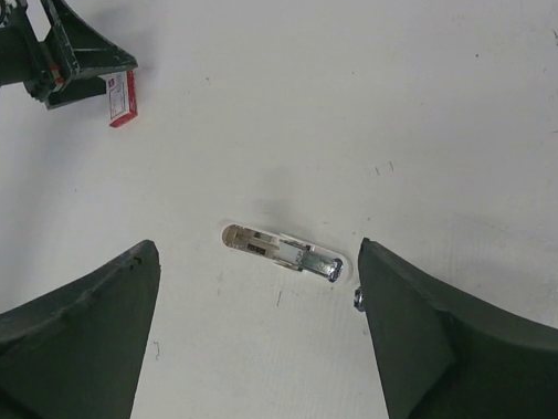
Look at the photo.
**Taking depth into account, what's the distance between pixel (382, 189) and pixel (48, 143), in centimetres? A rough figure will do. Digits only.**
50

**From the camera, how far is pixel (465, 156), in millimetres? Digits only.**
319

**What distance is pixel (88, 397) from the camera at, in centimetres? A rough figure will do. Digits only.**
9

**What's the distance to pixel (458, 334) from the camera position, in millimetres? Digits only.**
78

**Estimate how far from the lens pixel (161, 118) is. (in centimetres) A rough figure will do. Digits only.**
49

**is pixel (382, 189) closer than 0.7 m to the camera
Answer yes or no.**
Yes.

